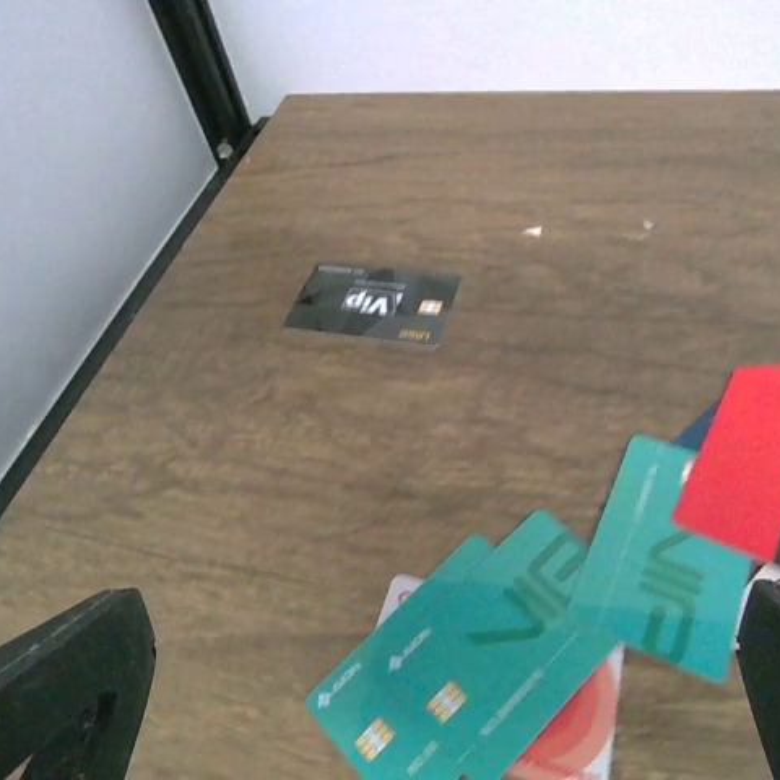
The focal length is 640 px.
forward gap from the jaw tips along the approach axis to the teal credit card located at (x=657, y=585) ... 105 mm
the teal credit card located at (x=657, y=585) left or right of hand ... right
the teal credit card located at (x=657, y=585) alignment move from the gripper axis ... 76 mm right / 85 mm down
